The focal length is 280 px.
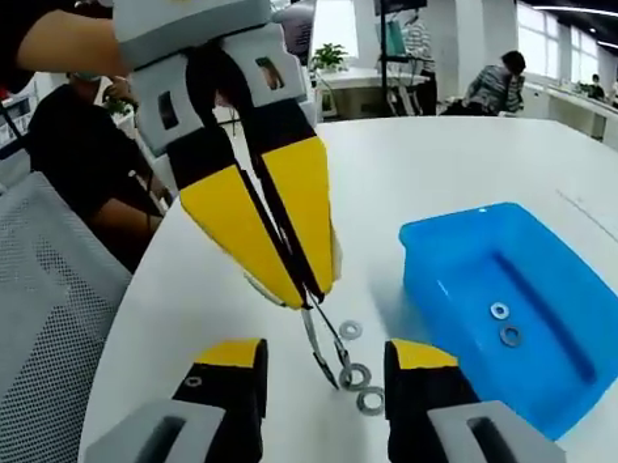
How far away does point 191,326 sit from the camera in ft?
0.651

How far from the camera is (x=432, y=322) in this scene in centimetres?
16.1

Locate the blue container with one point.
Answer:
(563, 344)

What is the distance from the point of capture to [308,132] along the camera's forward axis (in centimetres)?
9.1

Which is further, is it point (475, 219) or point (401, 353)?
point (475, 219)

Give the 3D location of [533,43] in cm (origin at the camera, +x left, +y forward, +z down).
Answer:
(-397.1, 281.1, -334.4)

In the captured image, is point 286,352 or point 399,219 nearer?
point 286,352

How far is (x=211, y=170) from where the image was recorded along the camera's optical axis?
0.084m

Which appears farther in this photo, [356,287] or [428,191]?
[428,191]

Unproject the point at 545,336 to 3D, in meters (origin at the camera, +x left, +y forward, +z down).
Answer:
(-0.170, 0.136, 0.081)

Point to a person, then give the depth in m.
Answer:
(491, 81), 1.513 m

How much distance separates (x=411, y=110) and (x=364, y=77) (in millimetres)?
520

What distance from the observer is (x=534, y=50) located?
9.427 ft

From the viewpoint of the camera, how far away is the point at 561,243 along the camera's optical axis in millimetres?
143

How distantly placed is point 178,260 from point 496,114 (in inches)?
87.28

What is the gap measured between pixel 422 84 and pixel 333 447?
8.035ft

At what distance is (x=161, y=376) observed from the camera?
0.525 feet

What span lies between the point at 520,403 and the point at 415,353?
109mm

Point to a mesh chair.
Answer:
(15,331)

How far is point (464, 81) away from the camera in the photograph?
3375mm
